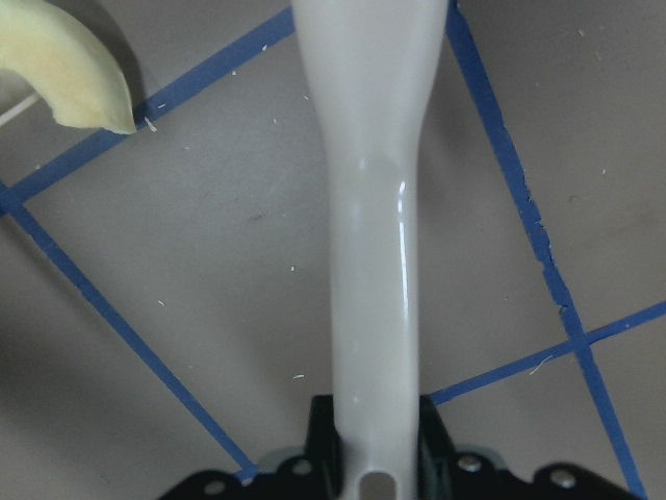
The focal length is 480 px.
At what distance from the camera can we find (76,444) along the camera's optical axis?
335mm

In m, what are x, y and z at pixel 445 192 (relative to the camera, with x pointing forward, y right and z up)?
(0.251, 0.058, 0.031)

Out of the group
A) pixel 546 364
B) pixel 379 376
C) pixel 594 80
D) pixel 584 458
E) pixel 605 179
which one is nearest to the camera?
pixel 379 376

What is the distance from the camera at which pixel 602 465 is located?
344mm

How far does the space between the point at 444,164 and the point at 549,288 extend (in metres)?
0.100

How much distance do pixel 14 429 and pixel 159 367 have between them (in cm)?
12.3

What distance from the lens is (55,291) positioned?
27.9 cm

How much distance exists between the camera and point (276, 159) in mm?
244

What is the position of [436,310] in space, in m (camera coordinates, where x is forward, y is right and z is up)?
(0.284, 0.060, -0.035)

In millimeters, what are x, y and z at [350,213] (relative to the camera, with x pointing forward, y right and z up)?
(123, 4, 10)

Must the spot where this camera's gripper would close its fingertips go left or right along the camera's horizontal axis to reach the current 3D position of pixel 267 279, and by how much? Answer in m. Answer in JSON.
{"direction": "left", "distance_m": 0.050}

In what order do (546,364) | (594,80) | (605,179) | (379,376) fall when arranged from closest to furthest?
(379,376) → (594,80) → (605,179) → (546,364)

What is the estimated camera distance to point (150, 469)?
0.347m

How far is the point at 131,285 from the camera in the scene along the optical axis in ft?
0.910

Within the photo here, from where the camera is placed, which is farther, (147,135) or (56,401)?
(56,401)

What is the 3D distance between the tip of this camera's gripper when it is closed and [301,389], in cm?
15.8

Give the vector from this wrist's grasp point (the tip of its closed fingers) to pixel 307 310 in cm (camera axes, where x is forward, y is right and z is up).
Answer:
(12.4, -2.8, 2.3)

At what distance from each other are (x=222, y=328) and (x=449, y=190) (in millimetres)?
154

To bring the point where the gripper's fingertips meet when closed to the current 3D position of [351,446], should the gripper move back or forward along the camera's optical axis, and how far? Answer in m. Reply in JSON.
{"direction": "back", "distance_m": 0.033}

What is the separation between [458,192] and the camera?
9.89 inches

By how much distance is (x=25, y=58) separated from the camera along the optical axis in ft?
0.661

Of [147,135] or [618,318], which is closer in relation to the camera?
[147,135]

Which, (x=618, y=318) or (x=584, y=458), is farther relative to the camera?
(x=584, y=458)

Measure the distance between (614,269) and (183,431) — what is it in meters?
0.290

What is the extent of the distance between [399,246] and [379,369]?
0.106ft

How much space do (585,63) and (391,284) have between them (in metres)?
0.171

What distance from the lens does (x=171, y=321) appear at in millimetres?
288
